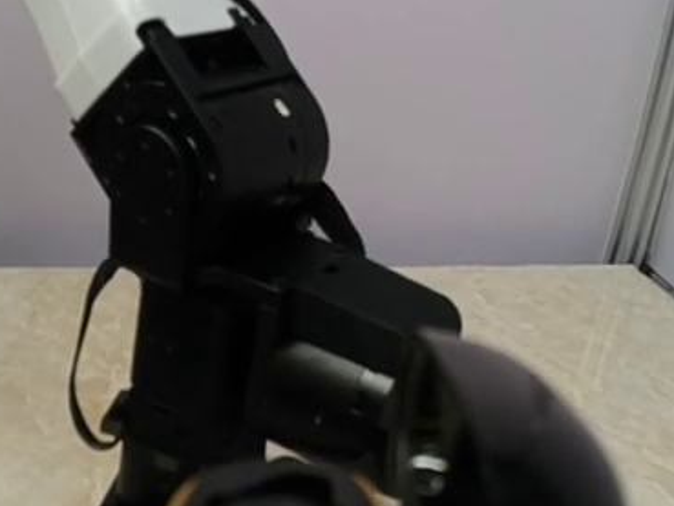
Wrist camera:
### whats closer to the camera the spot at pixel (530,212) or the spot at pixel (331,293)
The spot at pixel (331,293).

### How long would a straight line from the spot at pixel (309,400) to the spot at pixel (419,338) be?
4.5 centimetres.

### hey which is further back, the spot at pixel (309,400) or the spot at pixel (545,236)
The spot at pixel (545,236).

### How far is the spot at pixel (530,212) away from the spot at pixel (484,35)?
20.6 centimetres.

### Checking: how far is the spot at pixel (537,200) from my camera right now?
97.0 centimetres.

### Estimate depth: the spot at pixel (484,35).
86.5 centimetres.

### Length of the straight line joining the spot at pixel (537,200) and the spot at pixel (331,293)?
69.0 centimetres.

